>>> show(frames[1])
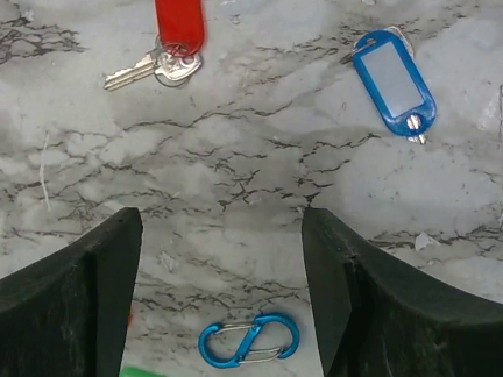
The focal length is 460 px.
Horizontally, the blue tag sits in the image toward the right.
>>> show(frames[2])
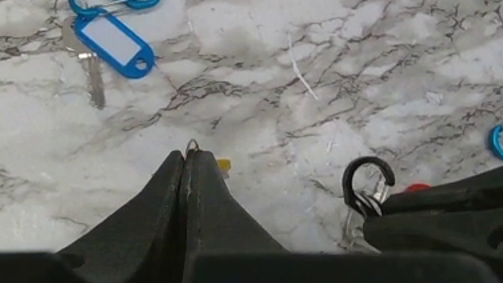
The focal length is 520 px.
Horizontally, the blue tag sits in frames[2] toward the left.
